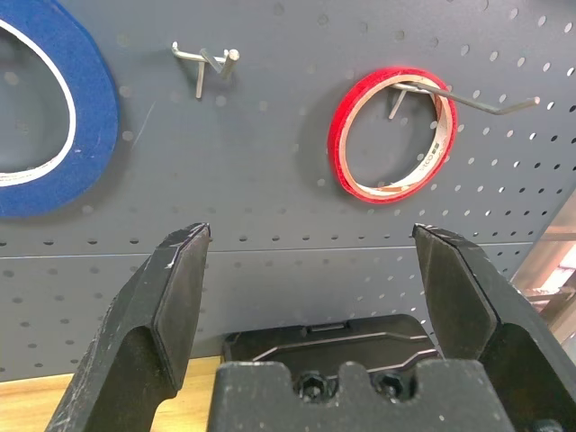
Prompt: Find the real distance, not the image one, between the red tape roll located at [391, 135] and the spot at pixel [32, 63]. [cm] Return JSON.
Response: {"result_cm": 20.5}

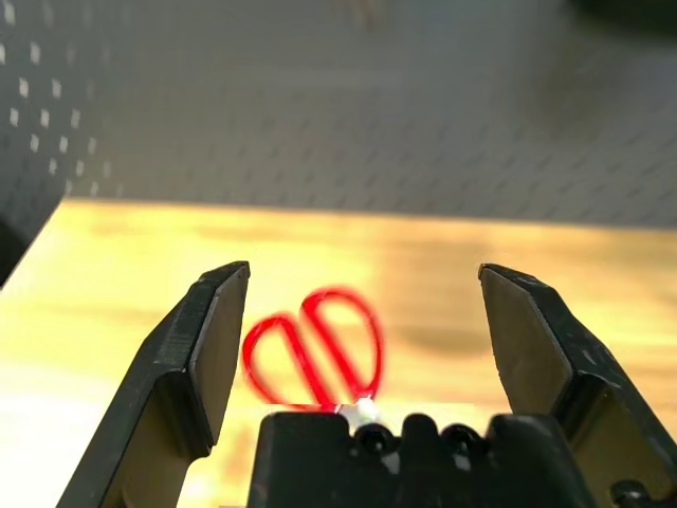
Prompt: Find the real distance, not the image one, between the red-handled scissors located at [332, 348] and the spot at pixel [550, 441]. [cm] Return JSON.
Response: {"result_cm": 22.5}

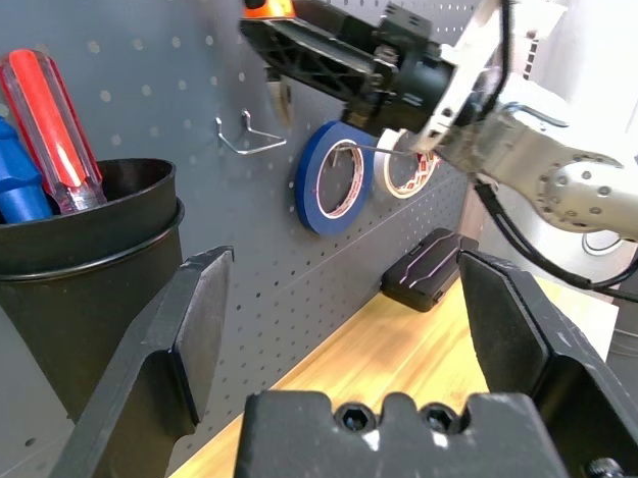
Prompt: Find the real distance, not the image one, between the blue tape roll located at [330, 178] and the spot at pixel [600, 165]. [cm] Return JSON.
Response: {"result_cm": 23.7}

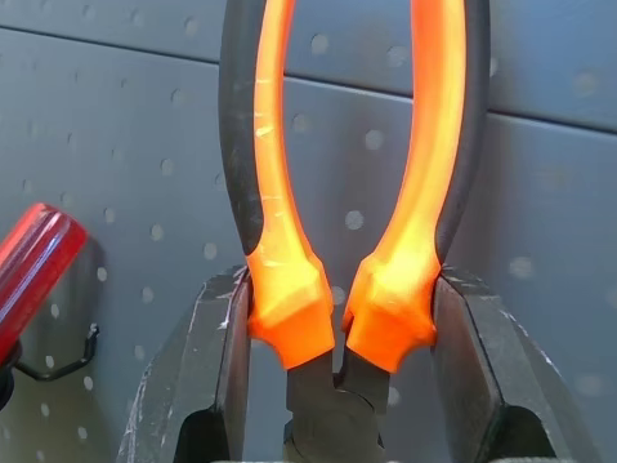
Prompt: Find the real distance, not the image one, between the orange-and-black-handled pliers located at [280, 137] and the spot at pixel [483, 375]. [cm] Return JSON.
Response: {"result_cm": 6.8}

